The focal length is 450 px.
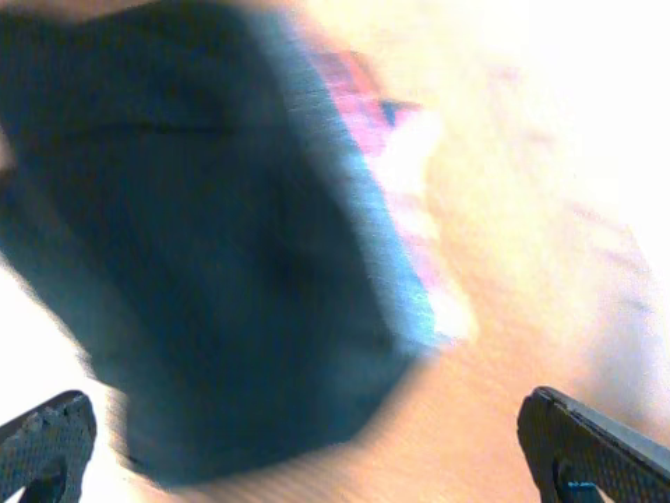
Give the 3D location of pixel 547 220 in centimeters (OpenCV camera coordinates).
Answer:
(23.0, -3.4, 50.5)

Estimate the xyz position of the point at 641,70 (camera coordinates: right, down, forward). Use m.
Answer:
(0.312, -0.185, 0.478)

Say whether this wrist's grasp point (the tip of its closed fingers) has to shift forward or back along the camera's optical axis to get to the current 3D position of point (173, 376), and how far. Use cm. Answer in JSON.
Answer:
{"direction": "forward", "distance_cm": 10.9}

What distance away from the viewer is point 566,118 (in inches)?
20.60

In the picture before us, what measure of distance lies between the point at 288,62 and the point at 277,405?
0.562 ft

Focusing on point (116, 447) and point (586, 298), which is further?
point (586, 298)

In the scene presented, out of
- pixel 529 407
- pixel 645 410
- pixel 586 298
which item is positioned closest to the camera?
pixel 529 407

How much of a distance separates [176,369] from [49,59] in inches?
5.81

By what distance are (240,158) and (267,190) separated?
0.02 m

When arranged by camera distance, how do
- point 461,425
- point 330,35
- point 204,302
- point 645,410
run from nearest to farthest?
point 204,302
point 330,35
point 461,425
point 645,410

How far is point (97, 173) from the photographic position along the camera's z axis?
18.5 cm

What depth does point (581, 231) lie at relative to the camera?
0.55 metres

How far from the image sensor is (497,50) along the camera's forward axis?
43.9 centimetres

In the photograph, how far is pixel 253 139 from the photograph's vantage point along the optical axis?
20.9 centimetres

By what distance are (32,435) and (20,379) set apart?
0.565 feet

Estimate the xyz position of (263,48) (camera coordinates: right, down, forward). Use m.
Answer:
(-0.033, -0.094, 0.207)

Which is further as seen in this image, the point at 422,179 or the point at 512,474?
the point at 512,474

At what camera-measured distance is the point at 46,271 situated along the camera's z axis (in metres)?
0.19

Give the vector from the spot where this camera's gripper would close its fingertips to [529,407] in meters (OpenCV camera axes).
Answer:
(0.047, -0.002, 0.001)

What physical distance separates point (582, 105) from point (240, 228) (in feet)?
1.62

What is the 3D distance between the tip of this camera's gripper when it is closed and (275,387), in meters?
0.14

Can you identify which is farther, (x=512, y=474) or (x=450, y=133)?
(x=512, y=474)

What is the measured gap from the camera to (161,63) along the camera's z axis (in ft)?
0.65

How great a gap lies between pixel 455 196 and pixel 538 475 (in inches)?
13.14

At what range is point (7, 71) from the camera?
186mm

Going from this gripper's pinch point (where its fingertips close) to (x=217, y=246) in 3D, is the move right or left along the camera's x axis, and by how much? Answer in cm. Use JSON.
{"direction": "left", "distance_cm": 4.9}

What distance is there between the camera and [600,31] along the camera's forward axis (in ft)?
1.53
